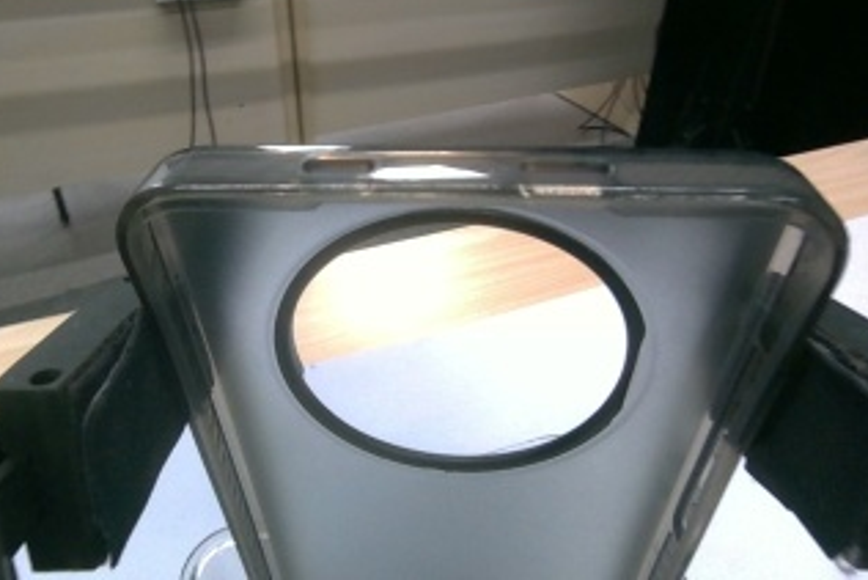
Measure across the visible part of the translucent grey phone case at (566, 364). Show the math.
Physical size ≈ 7.5 cm
Opposite edges: (174, 364), (784, 364)
Size in the image = 784 - 174 = 610 px
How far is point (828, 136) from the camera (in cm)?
126.3
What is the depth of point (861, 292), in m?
0.31
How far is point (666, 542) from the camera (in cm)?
9.0
